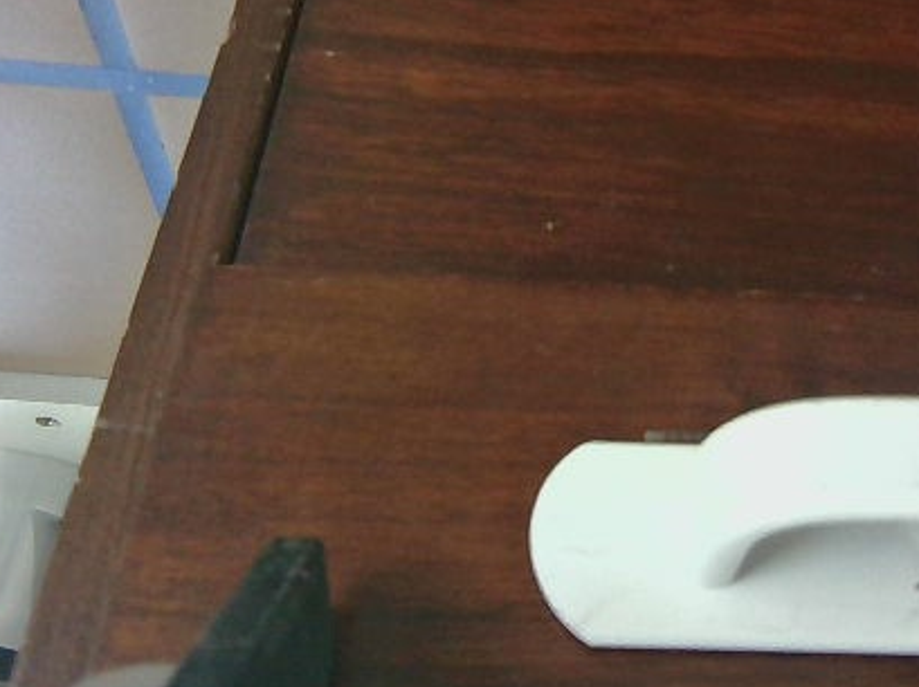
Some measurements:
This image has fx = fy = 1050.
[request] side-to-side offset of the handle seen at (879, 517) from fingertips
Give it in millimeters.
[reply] I'd say 30 mm to the right.
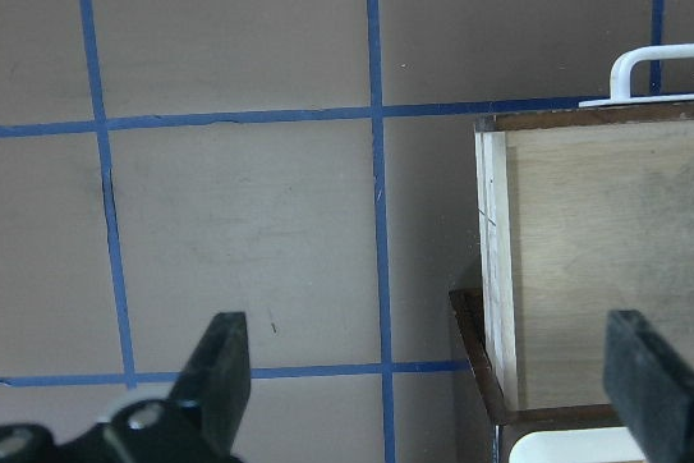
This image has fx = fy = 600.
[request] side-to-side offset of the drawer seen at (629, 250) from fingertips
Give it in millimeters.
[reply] I'd say 150 mm to the right.
